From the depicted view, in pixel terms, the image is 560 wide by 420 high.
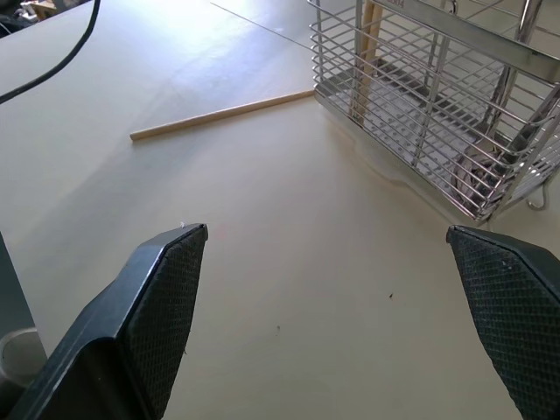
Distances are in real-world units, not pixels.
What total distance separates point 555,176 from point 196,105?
0.346 m

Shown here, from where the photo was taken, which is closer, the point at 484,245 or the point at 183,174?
the point at 484,245

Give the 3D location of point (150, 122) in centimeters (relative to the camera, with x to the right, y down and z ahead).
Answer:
(-14.0, -9.7, 38.4)

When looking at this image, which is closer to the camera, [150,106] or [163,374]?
[163,374]

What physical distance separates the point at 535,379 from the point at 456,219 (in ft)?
0.689

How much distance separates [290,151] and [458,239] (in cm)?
24.3

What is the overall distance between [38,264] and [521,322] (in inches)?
13.01

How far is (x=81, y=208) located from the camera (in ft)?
1.042

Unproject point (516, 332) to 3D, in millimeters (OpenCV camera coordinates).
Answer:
(50, 26, 70)

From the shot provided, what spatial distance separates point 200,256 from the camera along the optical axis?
0.317 feet

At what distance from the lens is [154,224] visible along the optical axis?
0.966ft

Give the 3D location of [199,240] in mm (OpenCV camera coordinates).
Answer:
(-21, 8, 94)

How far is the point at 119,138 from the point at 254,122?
0.149 metres

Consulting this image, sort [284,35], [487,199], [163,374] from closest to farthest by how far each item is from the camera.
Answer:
[163,374], [487,199], [284,35]

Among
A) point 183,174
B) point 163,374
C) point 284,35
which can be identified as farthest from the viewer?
point 284,35

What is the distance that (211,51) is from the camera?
1.519ft

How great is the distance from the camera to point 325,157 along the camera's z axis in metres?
0.318

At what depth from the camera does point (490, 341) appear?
79mm

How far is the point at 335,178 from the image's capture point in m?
0.301

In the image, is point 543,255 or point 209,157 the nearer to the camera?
point 543,255

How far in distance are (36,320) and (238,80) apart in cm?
31.5

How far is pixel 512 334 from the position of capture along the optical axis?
0.233 ft

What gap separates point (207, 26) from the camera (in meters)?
0.511
